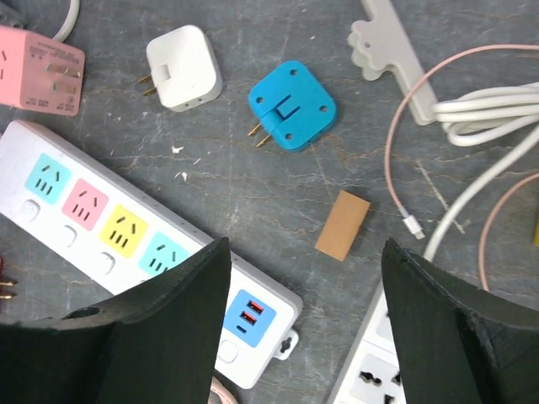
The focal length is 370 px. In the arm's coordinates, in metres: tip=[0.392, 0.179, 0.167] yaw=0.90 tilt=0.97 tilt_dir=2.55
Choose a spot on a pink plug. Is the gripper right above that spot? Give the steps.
Pink plug: pixel (20, 67)
Spot straight below the gripper: (327, 237)
Gap right in the image ≈ -0.233 m
Gap up in the image ≈ 0.131 m
Image right, in the arm's axes = (cos(yaw), sin(yaw)) = (cos(0.90), sin(0.90)) = (0.622, 0.783)
Image up, in the arm's axes = (-sin(yaw), cos(yaw)) = (-0.783, 0.622)
Move = gap right * image right + gap up * image up = -0.233 * (0.622, 0.783) + 0.131 * (-0.783, 0.622) = (-0.247, -0.101) m
Target = tip + move = (0.392, 0.179) + (-0.247, -0.101) = (0.145, 0.078) m
Distance to move = sqrt((-0.247)^2 + (-0.101)^2) = 0.267 m
Lined up (within 0.02 m)? 0.267 >= 0.02, so no
